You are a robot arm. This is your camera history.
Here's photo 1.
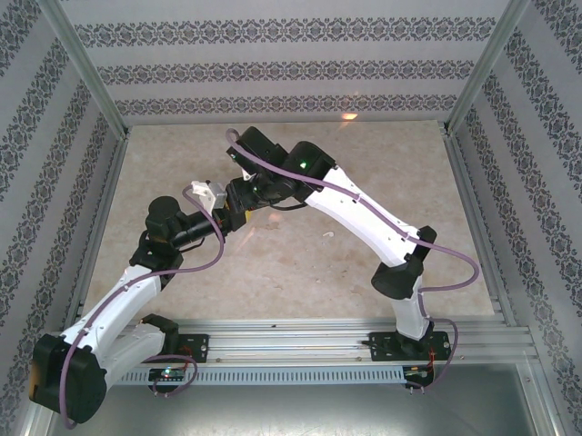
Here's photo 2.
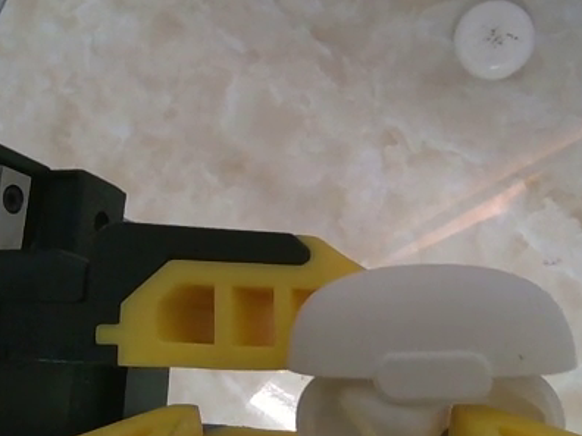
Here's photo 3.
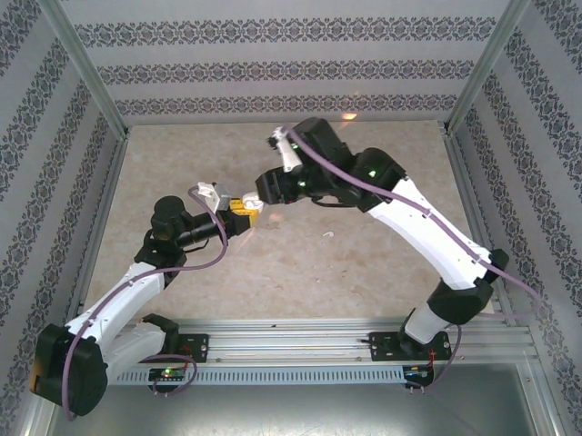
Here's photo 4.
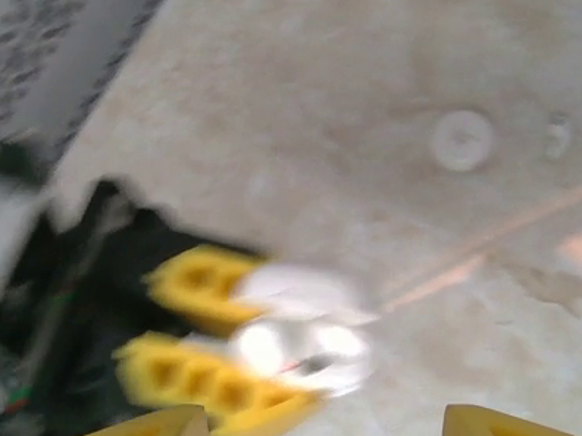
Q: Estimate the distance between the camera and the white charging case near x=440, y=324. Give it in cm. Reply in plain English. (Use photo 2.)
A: Roughly 8.4 cm.
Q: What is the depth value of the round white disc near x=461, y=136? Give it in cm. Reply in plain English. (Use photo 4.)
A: Approximately 44.8 cm.
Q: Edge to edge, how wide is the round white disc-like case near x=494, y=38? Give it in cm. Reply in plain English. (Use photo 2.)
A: 4.9 cm wide.
